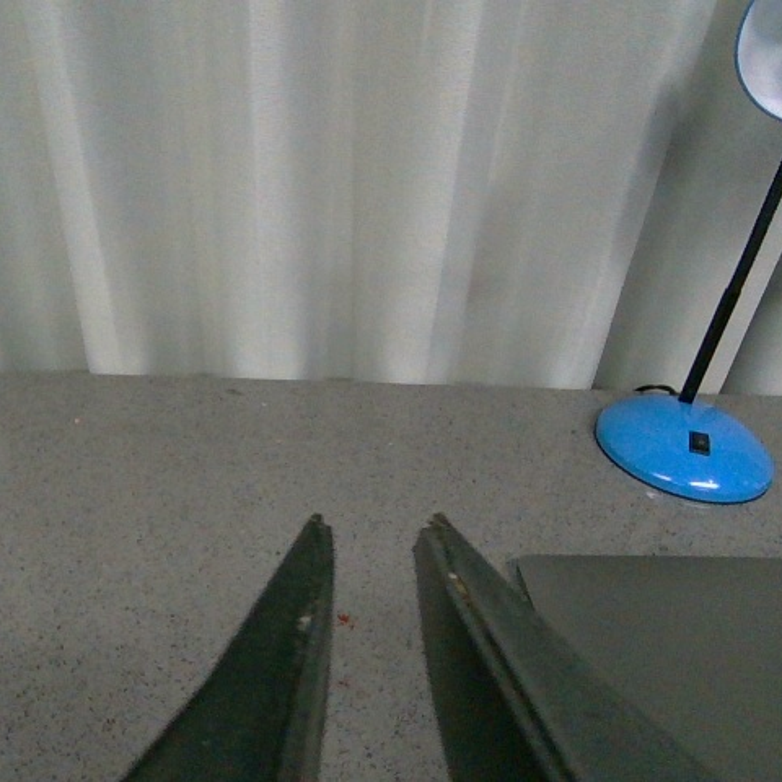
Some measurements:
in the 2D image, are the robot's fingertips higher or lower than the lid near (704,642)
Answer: higher
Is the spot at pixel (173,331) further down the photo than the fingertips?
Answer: nope
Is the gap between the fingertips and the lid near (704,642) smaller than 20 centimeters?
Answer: nope
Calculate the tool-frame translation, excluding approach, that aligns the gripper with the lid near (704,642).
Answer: right 22.7 centimeters; down 24.8 centimeters
